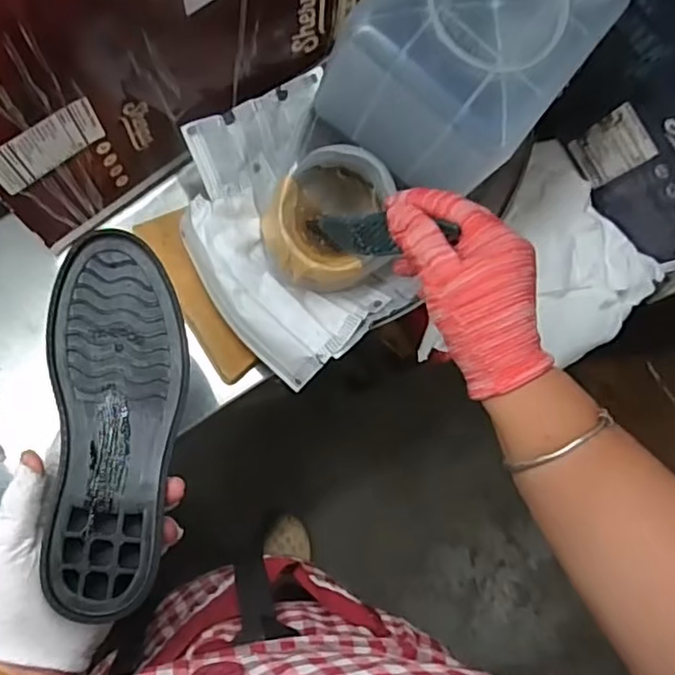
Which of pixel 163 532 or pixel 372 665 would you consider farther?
pixel 163 532

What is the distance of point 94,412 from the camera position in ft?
1.086

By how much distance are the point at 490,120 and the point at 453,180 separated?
2.14 inches

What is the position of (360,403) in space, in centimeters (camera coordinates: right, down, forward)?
(4.1, 14.3, 127.2)

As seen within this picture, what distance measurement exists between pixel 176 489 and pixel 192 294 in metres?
0.220

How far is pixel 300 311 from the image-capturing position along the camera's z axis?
0.487 m

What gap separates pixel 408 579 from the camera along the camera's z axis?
4.076ft

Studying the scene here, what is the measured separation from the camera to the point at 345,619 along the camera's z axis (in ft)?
1.345

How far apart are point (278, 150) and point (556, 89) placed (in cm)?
22.0

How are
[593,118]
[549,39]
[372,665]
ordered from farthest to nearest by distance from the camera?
[593,118] > [549,39] > [372,665]

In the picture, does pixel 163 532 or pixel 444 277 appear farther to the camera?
pixel 444 277

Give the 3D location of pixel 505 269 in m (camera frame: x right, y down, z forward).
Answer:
(0.092, -0.036, 0.358)

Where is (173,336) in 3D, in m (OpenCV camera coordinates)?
(-0.101, 0.001, 0.361)

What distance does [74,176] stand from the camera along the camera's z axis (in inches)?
17.68

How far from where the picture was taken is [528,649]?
1227mm

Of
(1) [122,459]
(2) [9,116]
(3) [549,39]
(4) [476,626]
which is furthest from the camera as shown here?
(4) [476,626]

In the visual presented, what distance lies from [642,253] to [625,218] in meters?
0.034

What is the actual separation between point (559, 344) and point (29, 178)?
450mm

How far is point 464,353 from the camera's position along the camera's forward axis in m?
0.367

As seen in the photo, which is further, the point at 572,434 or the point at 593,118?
the point at 593,118

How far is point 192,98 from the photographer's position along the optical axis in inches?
19.60

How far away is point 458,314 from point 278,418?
3.026 ft

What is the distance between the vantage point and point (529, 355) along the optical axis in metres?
0.359
